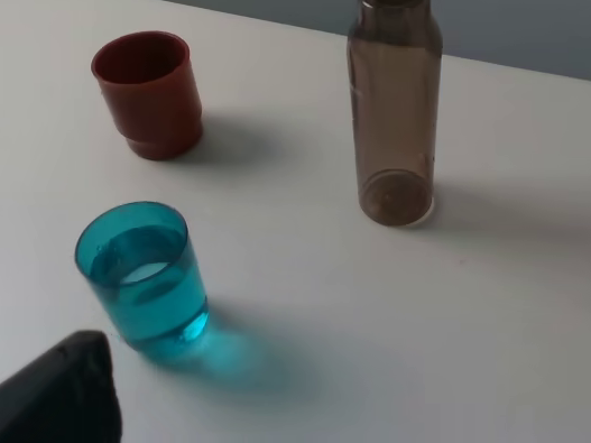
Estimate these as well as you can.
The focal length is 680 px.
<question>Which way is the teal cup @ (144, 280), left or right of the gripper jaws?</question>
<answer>Left</answer>
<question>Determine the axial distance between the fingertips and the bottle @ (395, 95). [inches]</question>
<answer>About 13.6 in</answer>
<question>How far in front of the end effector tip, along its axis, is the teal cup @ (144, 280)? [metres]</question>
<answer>About 0.261 m</answer>
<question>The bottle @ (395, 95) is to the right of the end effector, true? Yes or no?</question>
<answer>Yes</answer>
